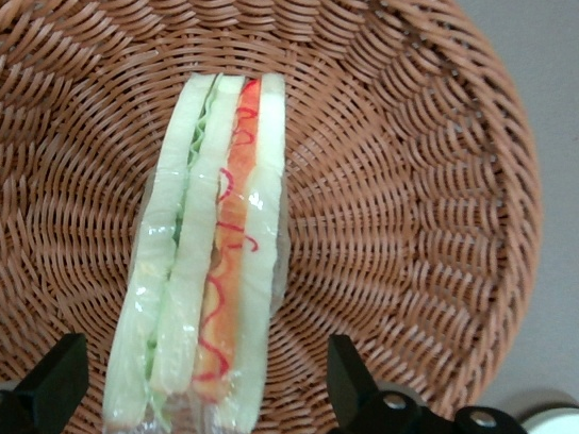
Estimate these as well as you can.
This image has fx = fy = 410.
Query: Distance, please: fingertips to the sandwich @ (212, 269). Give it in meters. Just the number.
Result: 0.040
